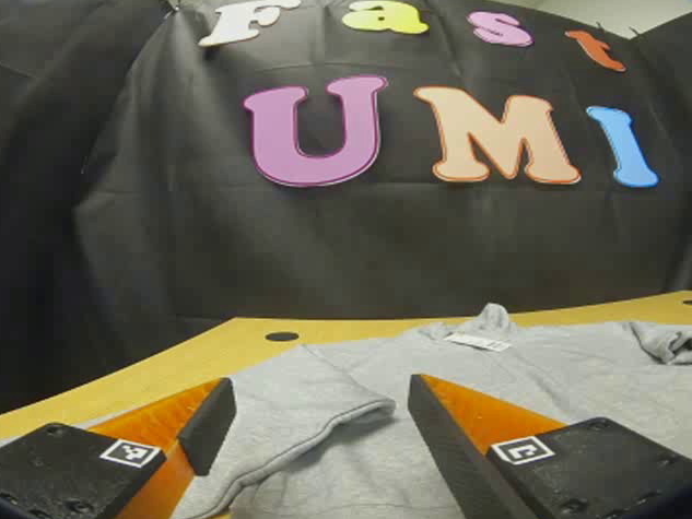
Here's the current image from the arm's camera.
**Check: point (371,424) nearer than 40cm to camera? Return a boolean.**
true

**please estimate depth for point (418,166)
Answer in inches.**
25.1

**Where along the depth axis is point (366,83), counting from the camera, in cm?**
63.6

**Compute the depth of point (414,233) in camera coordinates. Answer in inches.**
25.1

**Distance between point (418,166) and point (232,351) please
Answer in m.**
0.492

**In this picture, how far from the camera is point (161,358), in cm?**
38.9

